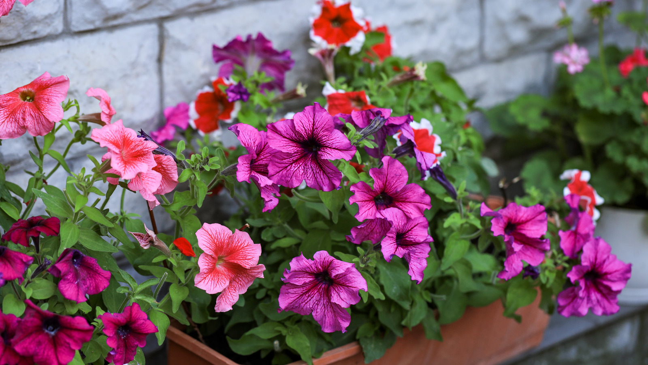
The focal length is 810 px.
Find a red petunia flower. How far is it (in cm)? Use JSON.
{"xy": [212, 108], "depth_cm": 87.9}
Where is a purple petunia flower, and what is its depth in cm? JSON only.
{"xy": [321, 290], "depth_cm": 66.6}
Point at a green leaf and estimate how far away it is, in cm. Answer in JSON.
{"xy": [94, 241], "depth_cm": 64.7}
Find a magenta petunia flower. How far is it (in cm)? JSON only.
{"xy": [308, 150], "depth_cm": 65.0}
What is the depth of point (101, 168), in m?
0.635
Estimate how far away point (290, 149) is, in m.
0.642
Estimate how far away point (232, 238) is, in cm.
64.9
